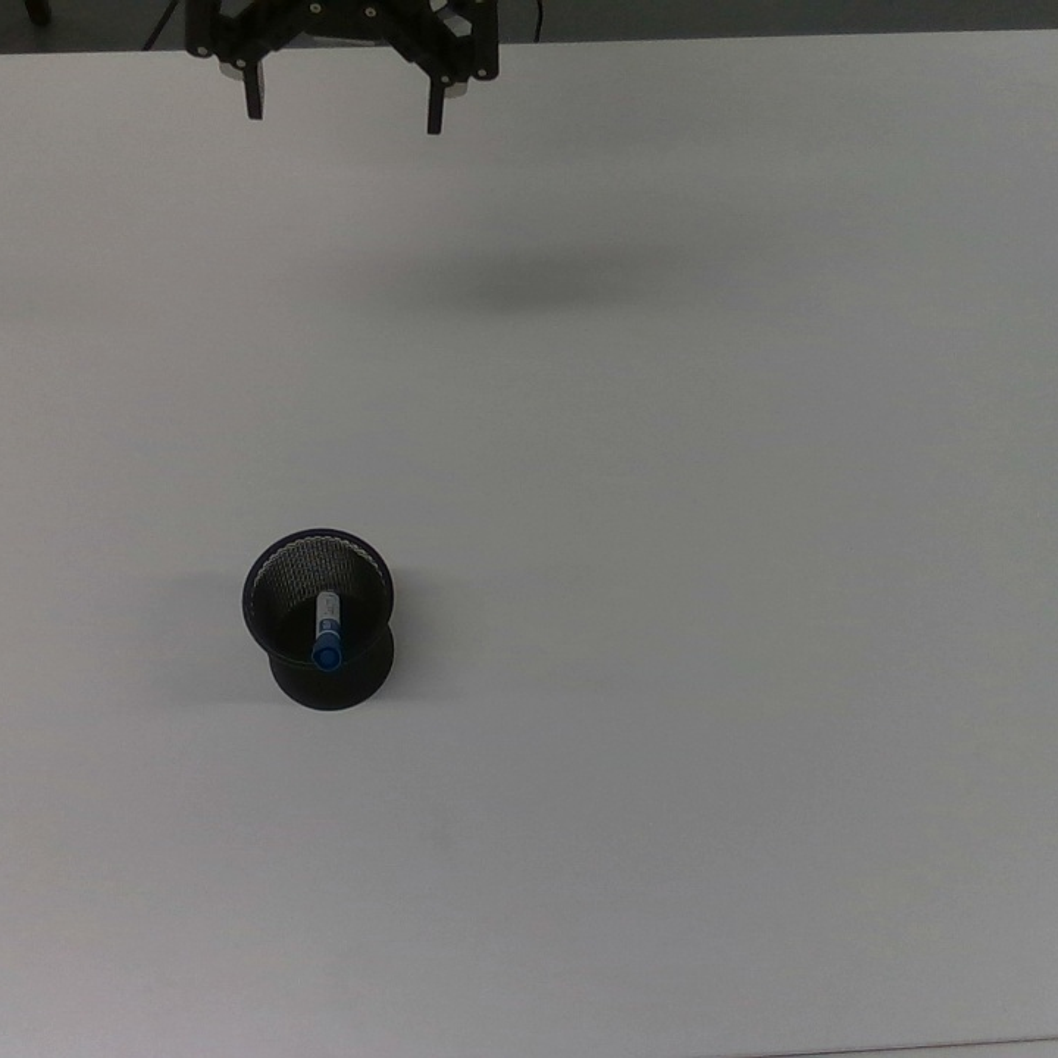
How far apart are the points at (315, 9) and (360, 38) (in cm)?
3.3
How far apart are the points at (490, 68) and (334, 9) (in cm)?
8.1
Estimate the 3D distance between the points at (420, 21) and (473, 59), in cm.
3.1
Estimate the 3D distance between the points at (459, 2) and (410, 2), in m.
0.02
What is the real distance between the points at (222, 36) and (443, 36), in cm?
10.8
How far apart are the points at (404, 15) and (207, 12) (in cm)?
9.2
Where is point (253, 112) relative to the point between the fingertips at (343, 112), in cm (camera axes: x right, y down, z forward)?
-4.5, 0.4, -1.4
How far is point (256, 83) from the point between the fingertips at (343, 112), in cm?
5.0
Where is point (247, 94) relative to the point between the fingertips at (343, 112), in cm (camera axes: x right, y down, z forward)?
-4.6, -0.1, -2.6
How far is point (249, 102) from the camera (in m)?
0.67
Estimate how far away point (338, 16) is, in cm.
61.8
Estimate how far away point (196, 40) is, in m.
0.63
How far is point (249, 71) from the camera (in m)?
0.65
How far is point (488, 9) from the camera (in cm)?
61.2
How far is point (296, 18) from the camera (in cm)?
61.0
